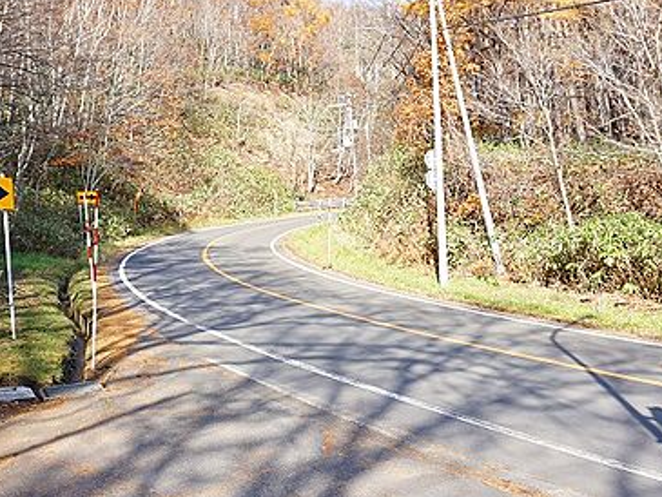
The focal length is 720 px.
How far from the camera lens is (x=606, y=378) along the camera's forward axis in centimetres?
841

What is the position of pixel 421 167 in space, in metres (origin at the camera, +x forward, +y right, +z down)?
(23.96, 3.05, -2.72)

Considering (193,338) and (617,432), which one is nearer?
(617,432)

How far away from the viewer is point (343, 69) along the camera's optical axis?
177 feet

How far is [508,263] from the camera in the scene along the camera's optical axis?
60.4 ft

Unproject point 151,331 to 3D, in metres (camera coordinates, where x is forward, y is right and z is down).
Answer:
(12.52, -3.12, 1.43)

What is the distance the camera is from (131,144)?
129 ft

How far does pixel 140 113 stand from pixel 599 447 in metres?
35.5

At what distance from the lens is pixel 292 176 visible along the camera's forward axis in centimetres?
5355

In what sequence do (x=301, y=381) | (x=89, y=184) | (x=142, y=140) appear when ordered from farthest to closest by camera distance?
(x=142, y=140) > (x=89, y=184) > (x=301, y=381)

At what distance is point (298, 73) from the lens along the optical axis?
66.0 m

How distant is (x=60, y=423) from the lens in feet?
24.2

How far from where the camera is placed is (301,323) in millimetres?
12729

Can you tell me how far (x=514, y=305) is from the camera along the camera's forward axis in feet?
45.4

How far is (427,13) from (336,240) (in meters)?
9.50

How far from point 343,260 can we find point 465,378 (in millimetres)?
14968

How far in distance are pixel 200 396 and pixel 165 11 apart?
132 ft

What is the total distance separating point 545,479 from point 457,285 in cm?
1165

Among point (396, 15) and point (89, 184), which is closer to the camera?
point (396, 15)

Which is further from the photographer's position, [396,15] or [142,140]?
[142,140]

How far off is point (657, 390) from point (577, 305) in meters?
5.80

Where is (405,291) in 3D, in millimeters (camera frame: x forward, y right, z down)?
(17036, 1767, 1004)

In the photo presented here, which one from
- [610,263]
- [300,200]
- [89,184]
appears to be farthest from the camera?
[300,200]
